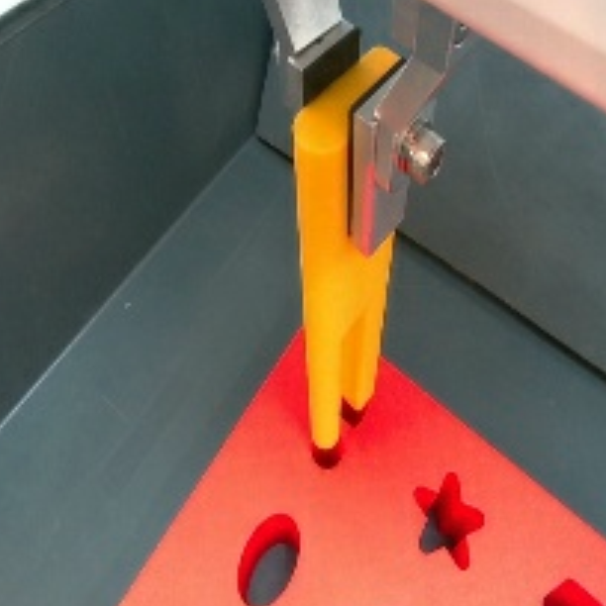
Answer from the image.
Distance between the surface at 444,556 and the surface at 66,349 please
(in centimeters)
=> about 27.5 cm
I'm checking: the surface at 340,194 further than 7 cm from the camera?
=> yep
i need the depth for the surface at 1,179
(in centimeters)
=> about 28.0 cm
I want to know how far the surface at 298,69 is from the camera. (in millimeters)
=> about 123 mm
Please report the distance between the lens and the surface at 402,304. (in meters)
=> about 0.358 m
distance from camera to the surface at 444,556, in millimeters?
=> about 233 mm
